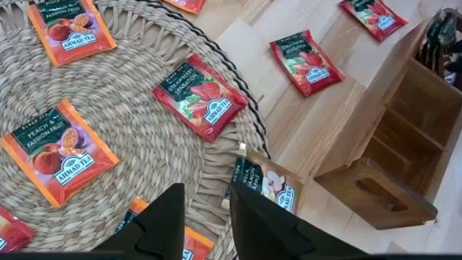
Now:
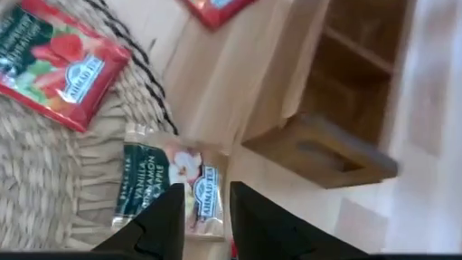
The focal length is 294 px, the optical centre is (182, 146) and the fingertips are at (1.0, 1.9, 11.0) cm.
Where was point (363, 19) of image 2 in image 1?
[425, 113]
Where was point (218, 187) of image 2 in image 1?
[293, 202]
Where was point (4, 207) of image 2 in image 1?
[156, 176]
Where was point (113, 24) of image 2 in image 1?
[239, 81]
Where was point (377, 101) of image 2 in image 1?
[428, 168]
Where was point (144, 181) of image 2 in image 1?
[246, 182]
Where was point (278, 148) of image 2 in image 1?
[342, 184]
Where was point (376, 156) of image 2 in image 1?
[418, 199]
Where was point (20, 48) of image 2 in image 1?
[184, 85]
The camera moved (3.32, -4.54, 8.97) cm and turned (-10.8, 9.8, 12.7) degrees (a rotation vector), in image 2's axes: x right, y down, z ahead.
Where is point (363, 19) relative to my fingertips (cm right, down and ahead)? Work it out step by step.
In image 1: (425, 113)
Lens distortion: small, but there's too little parallax to triangulate reliably
Estimated depth ~ 25.4 cm
Right of the camera ~ 15.9 cm
Down from the camera ~ -11.1 cm
Offset = (right, down, depth) - fingertips = (15.9, -11.1, 25.4) - (1.0, 1.9, 11.0) = (14.9, -13.0, 14.4) cm
Between the fingers? no
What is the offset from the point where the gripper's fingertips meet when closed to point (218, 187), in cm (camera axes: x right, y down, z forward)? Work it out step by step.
In image 1: (293, 202)
Lens distortion: small
With the camera's turn undone = (293, 202) rotated by (10.8, -9.8, -12.7) degrees = (241, 126)
Parallax in y = 126 - 187 = -61 px
Pixels from centre = 126 - 146 = -20 px
Depth = (focal length * move down - pixels from centre * move ahead) / parallax = (294 * (-4.54) - (-20) * 8.97) / (-61) = (-1334.76 - (-179.4)) / (-61) = -1155.36 / (-61) = 18.9 cm
Right of the camera = (x - centre x) * depth / focal length = (218 - 182) * 18.9 / 294 = 2.3 cm
Down from the camera = (y - centre y) * depth / focal length = (187 - 146) * 18.9 / 294 = 2.6 cm
Offset = (right, down, depth) - fingertips = (2.3, 2.6, 18.9) - (1.0, 1.9, 11.0) = (1.3, 0.7, 7.9) cm
Between the fingers? no
